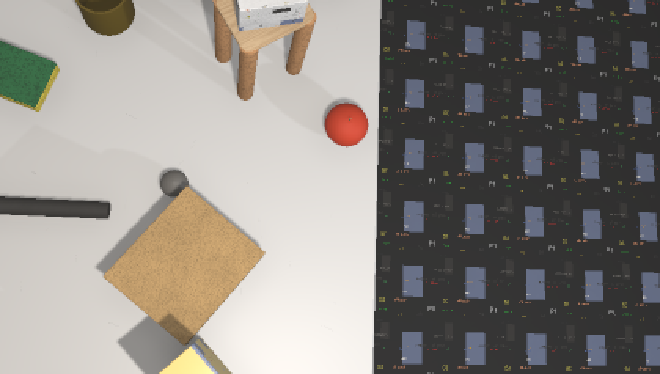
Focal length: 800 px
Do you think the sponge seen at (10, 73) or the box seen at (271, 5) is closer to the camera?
the box
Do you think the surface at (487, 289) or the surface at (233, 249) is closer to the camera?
the surface at (233, 249)
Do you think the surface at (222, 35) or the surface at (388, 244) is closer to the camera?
the surface at (222, 35)
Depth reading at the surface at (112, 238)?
118.2 centimeters
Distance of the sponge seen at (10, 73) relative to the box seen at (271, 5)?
44.3 centimeters
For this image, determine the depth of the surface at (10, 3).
121.6 centimeters
